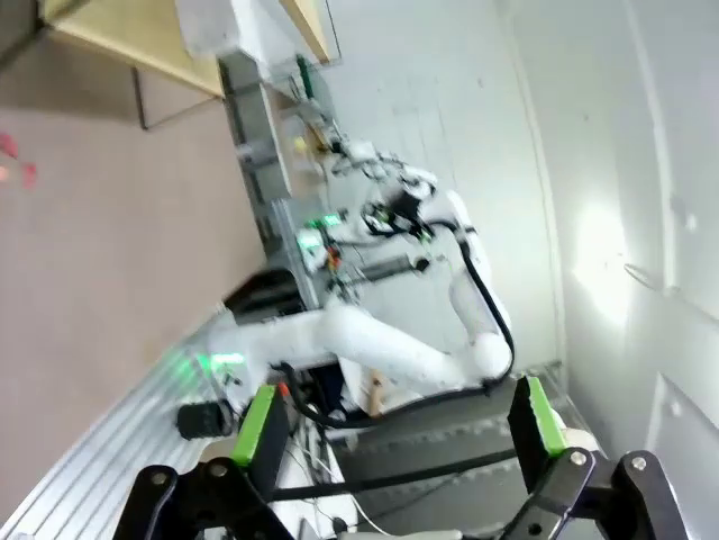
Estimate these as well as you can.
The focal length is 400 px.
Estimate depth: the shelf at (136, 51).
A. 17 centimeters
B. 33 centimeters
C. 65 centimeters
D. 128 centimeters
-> B.
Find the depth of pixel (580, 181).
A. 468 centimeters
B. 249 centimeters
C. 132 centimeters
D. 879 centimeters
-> B.
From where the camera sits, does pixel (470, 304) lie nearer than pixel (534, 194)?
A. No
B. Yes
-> B.
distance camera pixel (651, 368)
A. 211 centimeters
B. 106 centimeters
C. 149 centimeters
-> A.
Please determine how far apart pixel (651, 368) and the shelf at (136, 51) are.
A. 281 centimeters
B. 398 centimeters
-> A.
